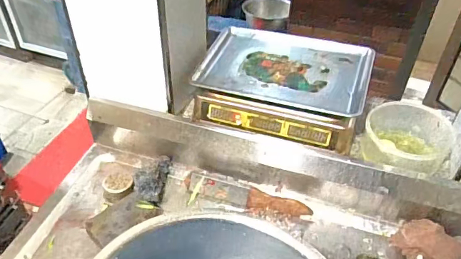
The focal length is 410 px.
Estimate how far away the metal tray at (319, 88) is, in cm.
87.6
